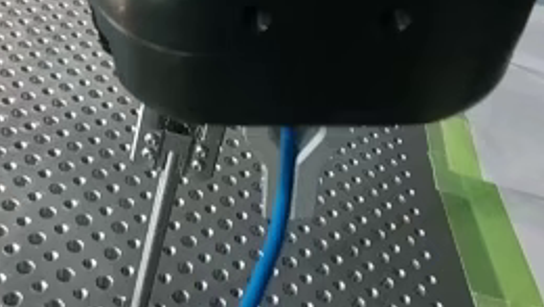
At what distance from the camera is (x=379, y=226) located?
1.369 feet

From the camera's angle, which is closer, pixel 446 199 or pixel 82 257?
pixel 82 257

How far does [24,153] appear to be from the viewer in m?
0.378

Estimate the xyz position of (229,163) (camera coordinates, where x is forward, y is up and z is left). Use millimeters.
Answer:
(429, -7, 29)

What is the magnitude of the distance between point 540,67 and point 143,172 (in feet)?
1.661

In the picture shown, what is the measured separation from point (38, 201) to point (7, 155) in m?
0.042

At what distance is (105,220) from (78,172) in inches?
1.65

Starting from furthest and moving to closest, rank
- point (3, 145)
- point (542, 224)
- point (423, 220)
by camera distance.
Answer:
1. point (542, 224)
2. point (423, 220)
3. point (3, 145)

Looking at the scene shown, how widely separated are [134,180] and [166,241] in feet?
0.173

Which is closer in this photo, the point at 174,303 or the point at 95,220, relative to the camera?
the point at 174,303

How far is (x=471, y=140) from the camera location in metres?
0.536

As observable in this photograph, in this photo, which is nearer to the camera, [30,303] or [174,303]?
[30,303]

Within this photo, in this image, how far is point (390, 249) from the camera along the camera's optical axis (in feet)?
1.323

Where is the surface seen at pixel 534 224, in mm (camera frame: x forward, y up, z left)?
(470, -52, -189)

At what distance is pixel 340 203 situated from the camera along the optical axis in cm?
42.6

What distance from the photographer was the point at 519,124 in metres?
0.591

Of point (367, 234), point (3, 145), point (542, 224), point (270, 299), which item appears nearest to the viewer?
point (270, 299)

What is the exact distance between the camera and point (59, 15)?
0.509 meters

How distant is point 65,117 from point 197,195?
0.339 ft

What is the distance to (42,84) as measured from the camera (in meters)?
0.434

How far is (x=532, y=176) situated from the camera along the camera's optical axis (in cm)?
52.1

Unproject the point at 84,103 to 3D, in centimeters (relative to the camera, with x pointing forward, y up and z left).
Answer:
(43.0, 3.4, 12.8)

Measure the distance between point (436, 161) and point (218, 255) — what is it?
21.5 centimetres
